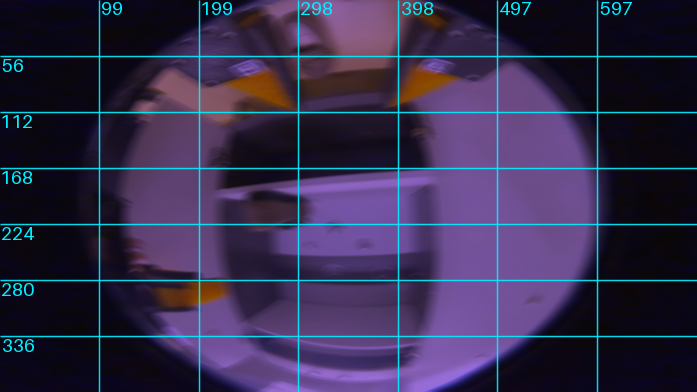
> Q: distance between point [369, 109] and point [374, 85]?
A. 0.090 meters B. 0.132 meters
B. 0.132 meters
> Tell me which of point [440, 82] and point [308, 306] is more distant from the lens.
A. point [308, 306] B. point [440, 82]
A. point [308, 306]
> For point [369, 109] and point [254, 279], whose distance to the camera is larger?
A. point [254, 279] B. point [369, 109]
A. point [254, 279]
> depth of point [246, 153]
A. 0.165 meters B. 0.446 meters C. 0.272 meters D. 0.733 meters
B. 0.446 meters
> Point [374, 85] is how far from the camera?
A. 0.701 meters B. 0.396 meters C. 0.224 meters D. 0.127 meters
B. 0.396 meters
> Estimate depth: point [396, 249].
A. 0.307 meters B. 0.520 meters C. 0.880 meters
B. 0.520 meters
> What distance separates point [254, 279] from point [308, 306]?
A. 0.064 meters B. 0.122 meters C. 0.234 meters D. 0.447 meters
C. 0.234 meters
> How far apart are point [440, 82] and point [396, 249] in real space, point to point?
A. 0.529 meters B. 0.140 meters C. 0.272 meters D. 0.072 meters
A. 0.529 meters
